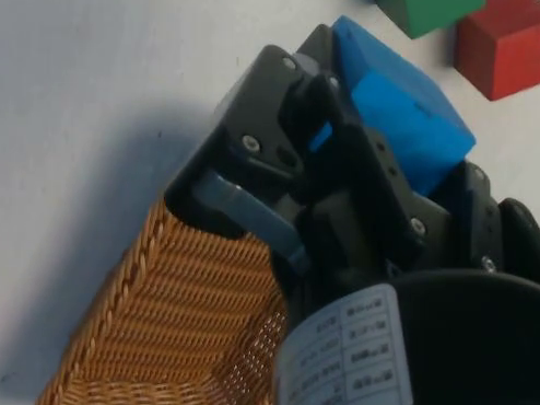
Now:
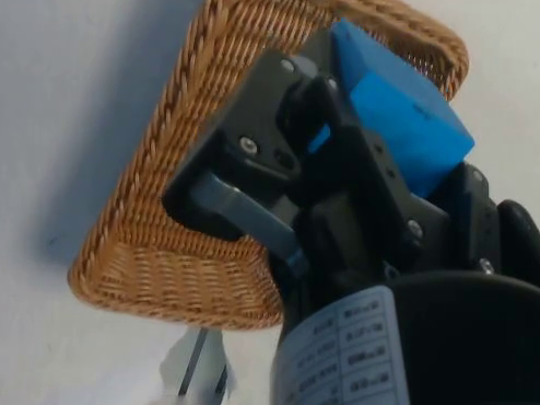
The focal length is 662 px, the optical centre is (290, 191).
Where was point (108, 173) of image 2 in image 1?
[62, 317]
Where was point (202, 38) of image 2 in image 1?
[163, 226]
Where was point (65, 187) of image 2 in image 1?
[17, 333]
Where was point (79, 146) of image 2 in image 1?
[33, 297]
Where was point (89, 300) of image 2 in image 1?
out of view
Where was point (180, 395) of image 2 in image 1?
out of view
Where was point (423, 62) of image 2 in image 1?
hidden
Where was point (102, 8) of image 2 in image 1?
[60, 180]
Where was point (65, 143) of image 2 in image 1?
[18, 296]
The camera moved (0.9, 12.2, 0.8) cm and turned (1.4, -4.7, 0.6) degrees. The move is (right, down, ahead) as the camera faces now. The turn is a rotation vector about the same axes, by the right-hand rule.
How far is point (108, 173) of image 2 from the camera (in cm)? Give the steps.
In image 1: (62, 317)
Lens distortion: small
With the camera's turn undone = (62, 317) rotated by (-1.4, 4.7, -0.6) degrees = (122, 333)
Parallax in y = 333 - 173 = 160 px
Pixels from centre = 333 - 191 = 142 px
Depth = (focal length * move down - pixels from centre * move ahead) / parallax = (662 * 12.2 - 142 * 0.8) / 160 = (8076.4 - 113.6) / 160 = 7962.8 / 160 = 49.8 cm
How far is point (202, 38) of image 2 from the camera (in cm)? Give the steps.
In image 1: (163, 226)
Lens distortion: small
With the camera's turn undone = (163, 226) rotated by (-1.4, 4.7, -0.6) degrees = (219, 243)
Parallax in y = 243 - 38 = 205 px
Pixels from centre = 243 - 191 = 52 px
Depth = (focal length * move down - pixels from centre * move ahead) / parallax = (662 * 12.2 - 52 * 0.8) / 205 = (8076.4 - 41.6) / 205 = 8034.8 / 205 = 39.2 cm
